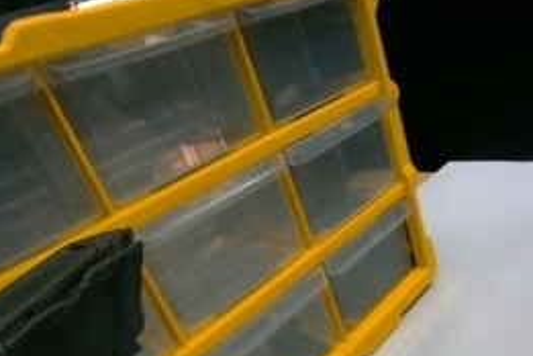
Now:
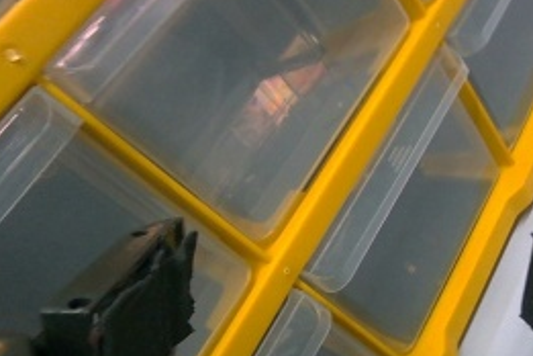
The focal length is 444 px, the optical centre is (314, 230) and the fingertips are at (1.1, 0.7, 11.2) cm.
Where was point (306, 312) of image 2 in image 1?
out of view
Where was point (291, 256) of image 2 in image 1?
[197, 348]
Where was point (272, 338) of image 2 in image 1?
out of view
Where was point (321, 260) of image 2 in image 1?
out of view
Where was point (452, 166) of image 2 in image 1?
[314, 330]
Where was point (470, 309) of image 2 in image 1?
out of view
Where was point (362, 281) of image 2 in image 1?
out of view
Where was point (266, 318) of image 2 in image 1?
out of view
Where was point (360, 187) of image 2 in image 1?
[246, 326]
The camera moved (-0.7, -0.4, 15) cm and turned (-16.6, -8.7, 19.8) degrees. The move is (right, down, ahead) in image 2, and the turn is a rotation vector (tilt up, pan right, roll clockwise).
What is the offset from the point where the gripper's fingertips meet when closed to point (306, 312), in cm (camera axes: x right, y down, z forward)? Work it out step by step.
Same point in image 1: out of view, so can't triangulate
Estimated depth ≈ 15.5 cm
Right of the camera = (x − centre x) × depth / focal length = (306 − 314) × 15.5 / 444 = -0.3 cm
Down from the camera = (y − centre y) × depth / focal length = (312 − 230) × 15.5 / 444 = 2.9 cm
From the fingertips = (right, down, depth) − fingertips = (-0.3, 2.9, 15.5) − (1.1, 0.7, 11.2) = (-1.4, 2.2, 4.3) cm
Is that point where the fingertips would close? no
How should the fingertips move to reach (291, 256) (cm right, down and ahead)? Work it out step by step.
Same point in image 1: (197, 348)
Lens distortion: small
With the camera's turn undone = (197, 348) rotated by (16.6, 8.7, -19.8) degrees = (292, 237)
Disparity in y = 237 − 256 = -19 px
Pixels from centre = 237 − 230 = 7 px
Depth = (focal length × move down − pixels from centre × move ahead) / disparity = (444 × (-0.4) − 7 × 15) / (-19) = (-177.6 − 105) / (-19) = -282.6 / (-19) = 14.9 cm
Right of the camera = (x − centre x) × depth / focal length = (291 − 314) × 14.9 / 444 = -0.8 cm
Down from the camera = (y − centre y) × depth / focal length = (256 − 230) × 14.9 / 444 = 0.9 cm
From the fingertips = (right, down, depth) − fingertips = (-0.8, 0.9, 14.9) − (1.1, 0.7, 11.2) = (-1.9, 0.2, 3.7) cm
Is that point where the fingertips would close? no
